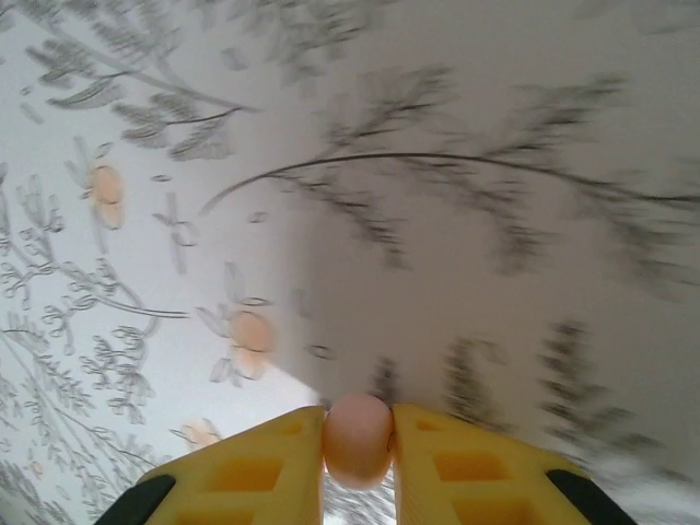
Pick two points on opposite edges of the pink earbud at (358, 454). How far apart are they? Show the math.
Actual size ≈ 1.9 cm
Edge pixels: (358, 393), (358, 489)
Size in the image = 489 - 393 = 96 px
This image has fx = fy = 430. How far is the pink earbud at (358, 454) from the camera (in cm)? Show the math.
Distance = focal length · actual size / size in the image = 430 · 1.9 / 96 = 8.5 cm
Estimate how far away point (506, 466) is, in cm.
6.5
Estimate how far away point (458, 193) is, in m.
0.078
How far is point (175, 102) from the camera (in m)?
0.099
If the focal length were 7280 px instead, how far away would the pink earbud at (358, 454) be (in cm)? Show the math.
Distance = focal length · actual size / size in the image = 7280 · 1.9 / 96 = 144.1 cm
